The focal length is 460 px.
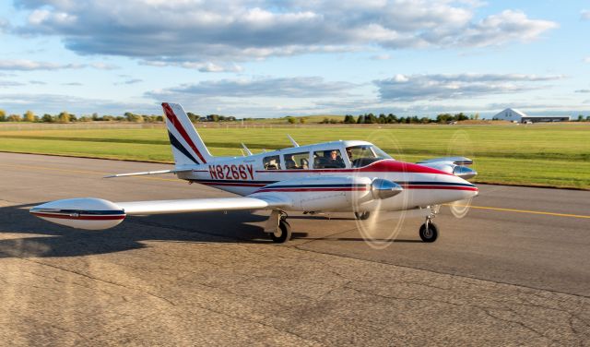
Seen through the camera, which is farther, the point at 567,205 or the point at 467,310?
the point at 567,205

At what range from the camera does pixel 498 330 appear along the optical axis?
6.19m

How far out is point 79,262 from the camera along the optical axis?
960 cm

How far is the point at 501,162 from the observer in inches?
1154

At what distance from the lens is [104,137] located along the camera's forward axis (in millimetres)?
69312

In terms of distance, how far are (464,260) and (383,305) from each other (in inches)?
124

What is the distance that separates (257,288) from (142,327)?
2.15m

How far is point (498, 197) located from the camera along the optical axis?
17016 mm

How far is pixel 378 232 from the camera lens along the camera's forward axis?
1214 centimetres

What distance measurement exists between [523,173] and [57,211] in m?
21.9

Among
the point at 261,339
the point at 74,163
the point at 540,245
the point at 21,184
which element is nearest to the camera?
the point at 261,339

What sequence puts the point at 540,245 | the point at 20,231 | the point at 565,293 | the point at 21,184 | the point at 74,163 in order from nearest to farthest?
the point at 565,293 < the point at 540,245 < the point at 20,231 < the point at 21,184 < the point at 74,163

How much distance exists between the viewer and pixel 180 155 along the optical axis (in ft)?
51.0

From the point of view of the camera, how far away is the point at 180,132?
15.6 metres

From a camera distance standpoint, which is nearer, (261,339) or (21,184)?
(261,339)

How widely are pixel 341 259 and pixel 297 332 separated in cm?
360

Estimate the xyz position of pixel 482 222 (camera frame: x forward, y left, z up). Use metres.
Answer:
(13.01, -5.31, -1.40)

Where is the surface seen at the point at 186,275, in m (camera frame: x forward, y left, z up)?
(8.78, 2.07, -1.95)

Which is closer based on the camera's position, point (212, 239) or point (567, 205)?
point (212, 239)

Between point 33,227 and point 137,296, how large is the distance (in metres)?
7.15

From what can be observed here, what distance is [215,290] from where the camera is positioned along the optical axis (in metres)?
7.92

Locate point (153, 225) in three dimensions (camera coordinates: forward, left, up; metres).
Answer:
(13.23, 4.08, -1.50)

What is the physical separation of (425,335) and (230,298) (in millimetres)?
3129
